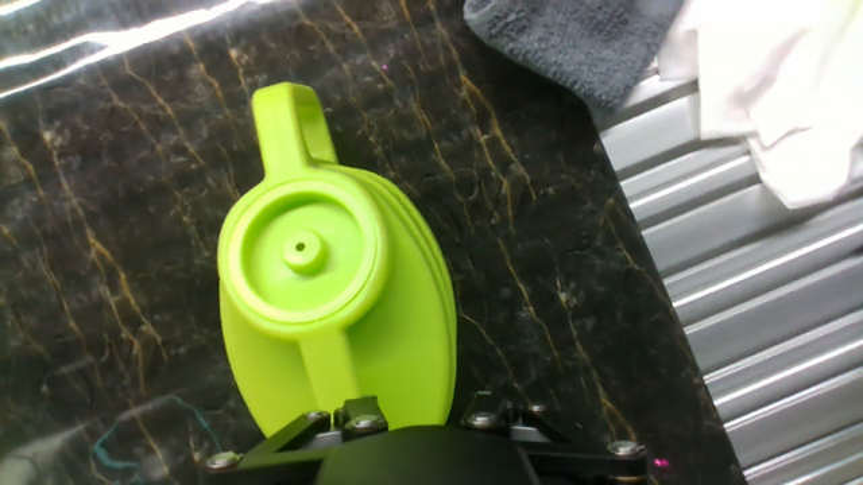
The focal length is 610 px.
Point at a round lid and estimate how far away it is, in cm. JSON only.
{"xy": [306, 241], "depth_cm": 28.1}
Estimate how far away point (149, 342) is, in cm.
44.6
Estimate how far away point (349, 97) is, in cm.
44.2
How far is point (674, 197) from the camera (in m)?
0.449
